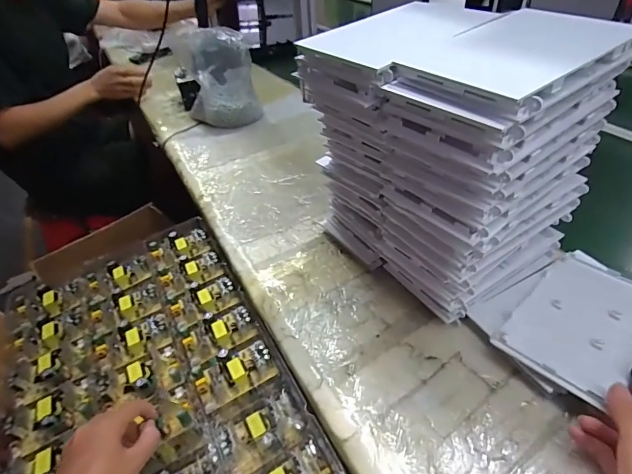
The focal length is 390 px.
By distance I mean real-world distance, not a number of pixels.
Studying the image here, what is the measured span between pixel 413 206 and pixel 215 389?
0.327m

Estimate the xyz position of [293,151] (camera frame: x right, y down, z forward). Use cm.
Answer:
(-4.8, -18.2, 82.5)

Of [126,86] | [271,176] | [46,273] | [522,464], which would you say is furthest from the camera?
[126,86]

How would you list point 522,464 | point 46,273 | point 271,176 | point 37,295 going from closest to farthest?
point 522,464
point 37,295
point 271,176
point 46,273

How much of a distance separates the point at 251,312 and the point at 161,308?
158 mm

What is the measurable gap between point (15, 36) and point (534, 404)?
137.0 cm

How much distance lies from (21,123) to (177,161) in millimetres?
548

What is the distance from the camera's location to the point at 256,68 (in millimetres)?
1143

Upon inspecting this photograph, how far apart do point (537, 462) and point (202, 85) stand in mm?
891

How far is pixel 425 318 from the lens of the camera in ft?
1.636

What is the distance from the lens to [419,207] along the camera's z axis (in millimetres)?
397

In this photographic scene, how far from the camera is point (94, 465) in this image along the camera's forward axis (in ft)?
1.138

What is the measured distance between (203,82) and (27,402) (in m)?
0.687

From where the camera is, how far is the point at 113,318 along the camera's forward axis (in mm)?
611

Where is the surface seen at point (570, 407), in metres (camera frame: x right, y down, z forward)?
(0.264, 0.177, 0.404)

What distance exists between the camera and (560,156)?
14.95 inches

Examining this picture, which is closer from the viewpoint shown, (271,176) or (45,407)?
(45,407)

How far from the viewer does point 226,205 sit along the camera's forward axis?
731 millimetres

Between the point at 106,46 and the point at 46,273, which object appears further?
the point at 106,46

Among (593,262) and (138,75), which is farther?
(138,75)

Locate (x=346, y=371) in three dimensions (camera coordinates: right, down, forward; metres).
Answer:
(0.036, 0.159, 0.459)

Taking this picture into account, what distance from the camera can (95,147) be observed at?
1.300 meters

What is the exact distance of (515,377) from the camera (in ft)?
1.434
